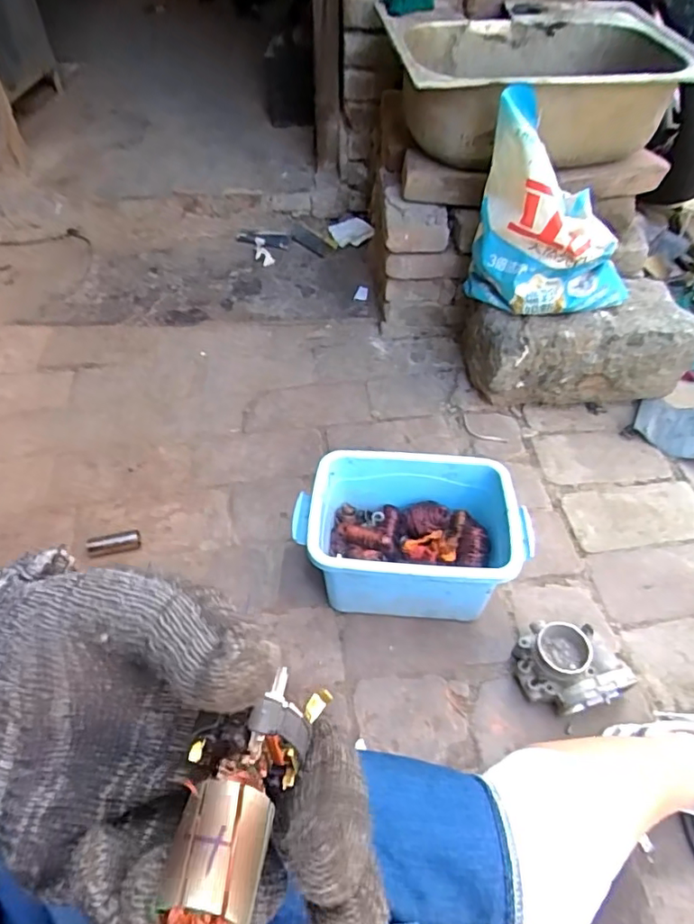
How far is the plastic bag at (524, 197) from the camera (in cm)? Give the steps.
Endpoints: (530, 86), (530, 315)
True size ~ 34.6 cm
Apparent size = 315 - 86 = 229 px
Focal length ~ 550 px
Distance = focal length * true size / apparent size = 550 * 34.6 / 229 = 83.1 cm
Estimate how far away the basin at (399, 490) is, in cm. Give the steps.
Endpoints: (290, 531), (534, 533)
True size ~ 33.4 cm
Apparent size = sqrt((534 - 290)**2 + (533 - 531)**2) = 244 px
Distance = focal length * true size / apparent size = 550 * 33.4 / 244 = 75.3 cm
